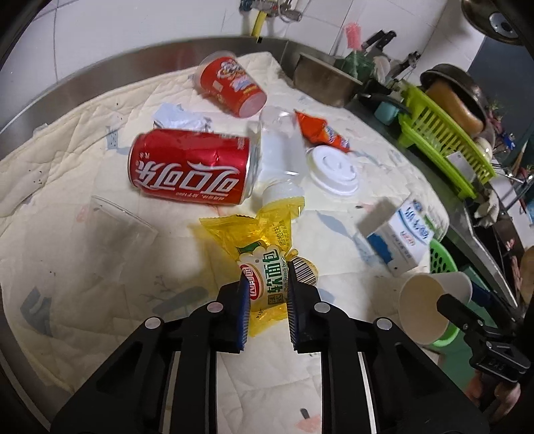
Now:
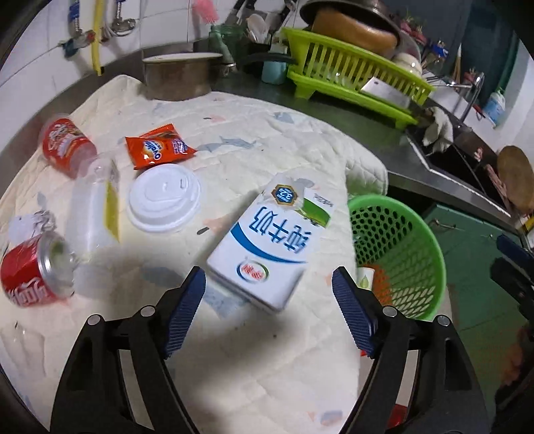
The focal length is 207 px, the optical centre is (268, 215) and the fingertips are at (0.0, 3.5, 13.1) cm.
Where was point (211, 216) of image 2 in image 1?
[363, 200]
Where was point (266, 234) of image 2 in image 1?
[411, 223]
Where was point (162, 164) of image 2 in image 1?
[332, 147]
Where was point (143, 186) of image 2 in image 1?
[321, 154]
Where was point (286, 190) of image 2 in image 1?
[418, 204]
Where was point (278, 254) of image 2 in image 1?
[417, 235]
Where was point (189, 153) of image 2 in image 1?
[347, 150]
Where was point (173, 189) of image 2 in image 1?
[345, 169]
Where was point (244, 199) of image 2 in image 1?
[380, 199]
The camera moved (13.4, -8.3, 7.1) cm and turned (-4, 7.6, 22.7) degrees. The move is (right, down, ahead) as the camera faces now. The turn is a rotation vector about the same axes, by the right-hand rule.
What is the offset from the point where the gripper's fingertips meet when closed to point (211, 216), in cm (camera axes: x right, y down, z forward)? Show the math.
Same point in image 1: (363, 200)
Lens distortion: too large to triangulate
Estimated depth ~ 20.6 cm
Right of the camera ~ -5.8 cm
Down from the camera ~ 0.0 cm
Offset = (right, down, depth) - fingertips = (-5.8, 0.0, 20.6) - (0.0, 3.5, 13.1) = (-5.8, -3.5, 7.5) cm
Would the fingertips close on that exact spot? no
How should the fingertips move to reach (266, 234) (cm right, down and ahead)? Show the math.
Same point in image 1: (411, 223)
Lens distortion: too large to triangulate
Estimated depth ~ 15.4 cm
Right of the camera = (x - centre x) * depth / focal length = (266 - 268) * 15.4 / 207 = -0.1 cm
Down from the camera = (y - centre y) * depth / focal length = (234 - 215) * 15.4 / 207 = 1.4 cm
Offset = (right, down, depth) - fingertips = (-0.1, 1.4, 15.4) - (0.0, 3.5, 13.1) = (-0.1, -2.1, 2.3) cm
Would the fingertips close on that exact spot? no
